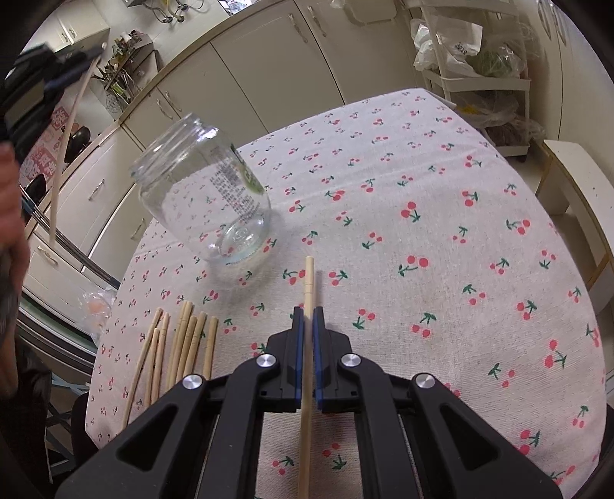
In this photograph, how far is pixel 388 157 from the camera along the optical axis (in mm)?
194

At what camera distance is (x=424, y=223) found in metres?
0.141

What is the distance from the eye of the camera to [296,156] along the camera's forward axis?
26.5cm

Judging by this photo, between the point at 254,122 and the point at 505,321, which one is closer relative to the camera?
the point at 505,321

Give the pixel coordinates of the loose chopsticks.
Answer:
(180,346)

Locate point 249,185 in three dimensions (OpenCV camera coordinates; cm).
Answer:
(-4.4, -5.3, 16.6)

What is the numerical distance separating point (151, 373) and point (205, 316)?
8.6 cm

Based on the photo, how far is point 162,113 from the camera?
86.1 cm

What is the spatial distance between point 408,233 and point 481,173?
86 millimetres

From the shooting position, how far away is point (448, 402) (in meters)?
0.049

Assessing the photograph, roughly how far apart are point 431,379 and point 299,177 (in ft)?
0.713

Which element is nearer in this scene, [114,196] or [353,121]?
[353,121]

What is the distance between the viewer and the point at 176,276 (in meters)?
0.231

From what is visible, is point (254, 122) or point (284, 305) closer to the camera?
point (284, 305)

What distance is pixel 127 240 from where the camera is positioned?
972 mm

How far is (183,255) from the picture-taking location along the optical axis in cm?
24.7

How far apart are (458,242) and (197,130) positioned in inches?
7.16

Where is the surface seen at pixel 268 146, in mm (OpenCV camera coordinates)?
(-59, -163, 318)
